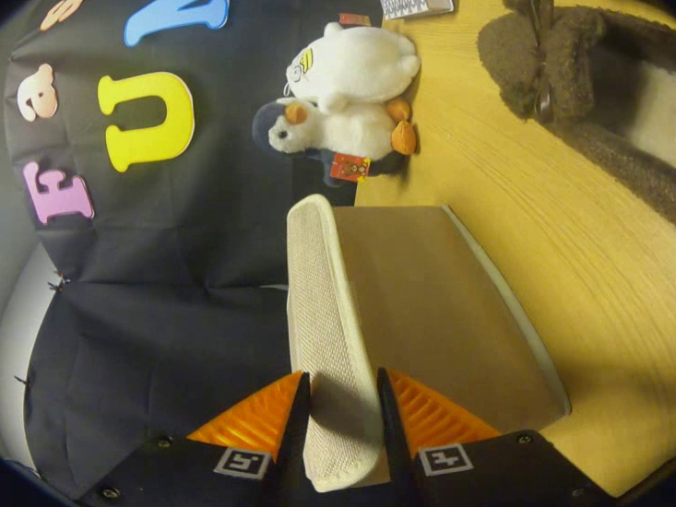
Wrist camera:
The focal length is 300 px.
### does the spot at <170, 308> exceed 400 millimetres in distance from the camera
yes

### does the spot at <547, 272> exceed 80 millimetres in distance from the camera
yes

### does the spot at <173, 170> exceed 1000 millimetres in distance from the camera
no

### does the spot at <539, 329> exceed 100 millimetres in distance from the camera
yes

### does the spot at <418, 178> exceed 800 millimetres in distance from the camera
no

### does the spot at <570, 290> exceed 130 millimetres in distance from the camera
yes

